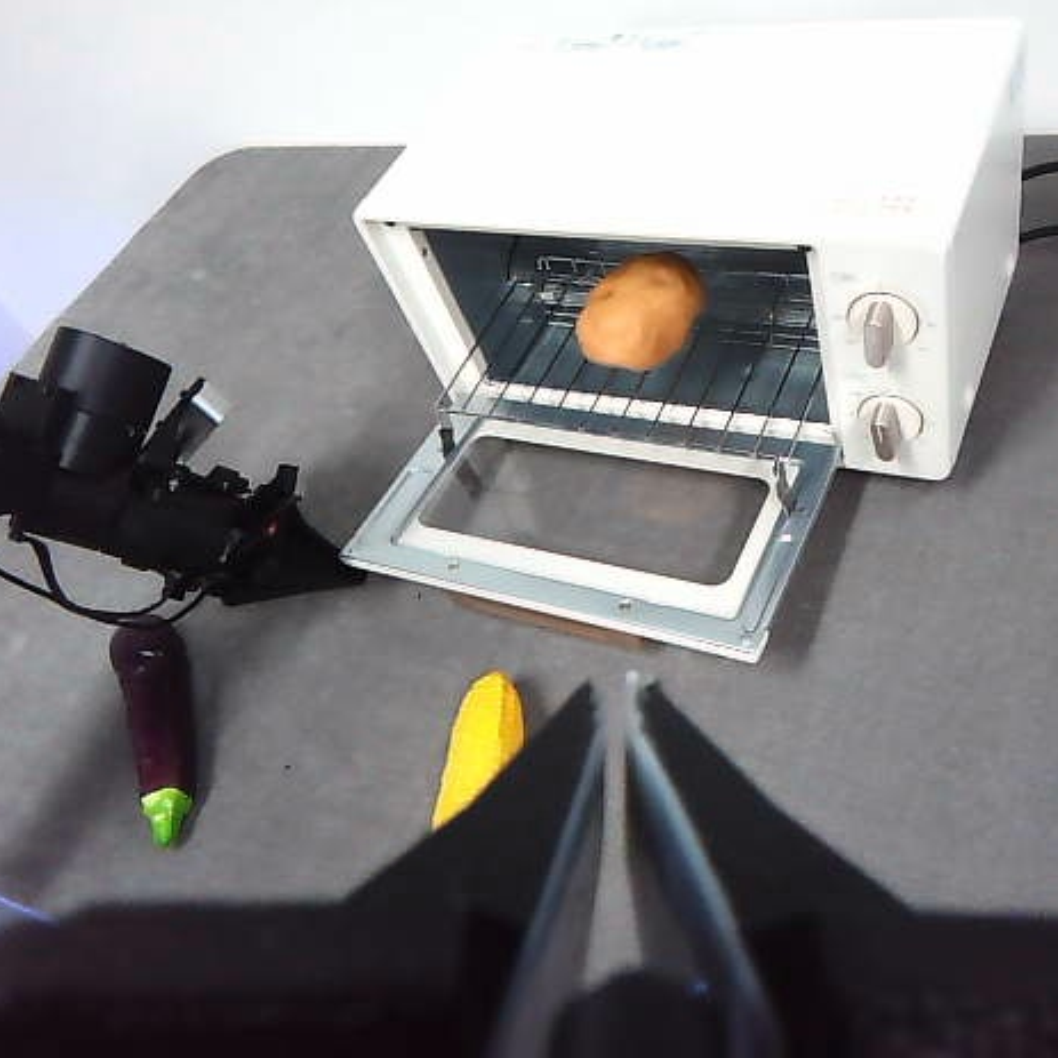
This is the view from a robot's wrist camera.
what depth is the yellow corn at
Close to 0.573 m.
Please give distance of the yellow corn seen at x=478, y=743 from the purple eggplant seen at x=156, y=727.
roughly 0.220 m
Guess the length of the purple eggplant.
About 0.145 m.
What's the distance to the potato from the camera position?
About 0.612 m.
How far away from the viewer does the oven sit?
About 0.593 m.
